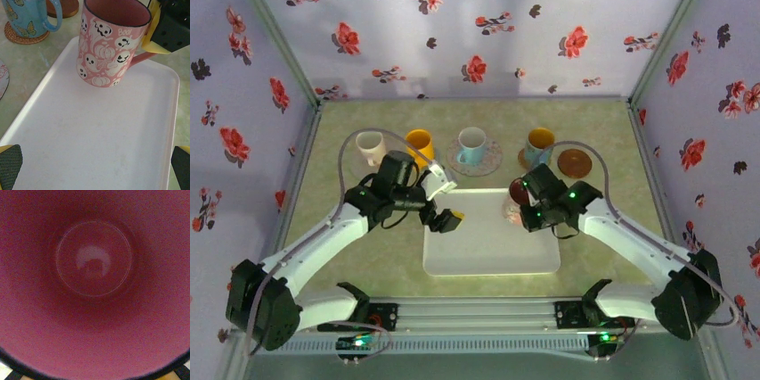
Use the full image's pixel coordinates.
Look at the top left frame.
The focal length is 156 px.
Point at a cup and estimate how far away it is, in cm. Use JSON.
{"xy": [106, 52], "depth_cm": 19.8}
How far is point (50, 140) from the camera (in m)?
0.26
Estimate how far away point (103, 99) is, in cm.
31.4
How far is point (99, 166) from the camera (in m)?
0.25
